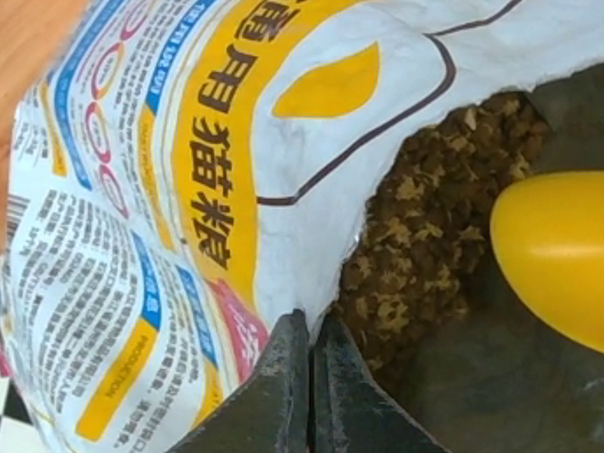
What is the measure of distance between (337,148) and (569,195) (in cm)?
10.8

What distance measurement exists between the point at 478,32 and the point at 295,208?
5.0 cm

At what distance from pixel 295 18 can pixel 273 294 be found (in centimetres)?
5.9

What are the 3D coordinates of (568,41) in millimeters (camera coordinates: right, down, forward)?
(52, -36, 147)

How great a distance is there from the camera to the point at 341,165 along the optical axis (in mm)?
137

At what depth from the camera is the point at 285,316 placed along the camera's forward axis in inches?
5.44

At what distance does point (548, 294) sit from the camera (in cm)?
22.5

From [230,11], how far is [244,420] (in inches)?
4.41

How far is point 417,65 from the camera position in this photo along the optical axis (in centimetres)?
14.0

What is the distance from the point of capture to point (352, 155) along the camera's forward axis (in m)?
0.14

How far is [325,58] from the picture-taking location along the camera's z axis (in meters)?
0.15

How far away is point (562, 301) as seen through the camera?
8.79 inches

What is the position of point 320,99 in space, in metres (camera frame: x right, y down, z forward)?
(0.004, -0.024, 0.145)

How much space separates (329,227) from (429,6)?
0.05m

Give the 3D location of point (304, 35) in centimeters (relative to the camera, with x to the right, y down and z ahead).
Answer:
(0.1, -3.9, 15.7)

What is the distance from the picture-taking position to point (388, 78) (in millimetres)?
140

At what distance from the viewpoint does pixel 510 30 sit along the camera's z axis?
149mm
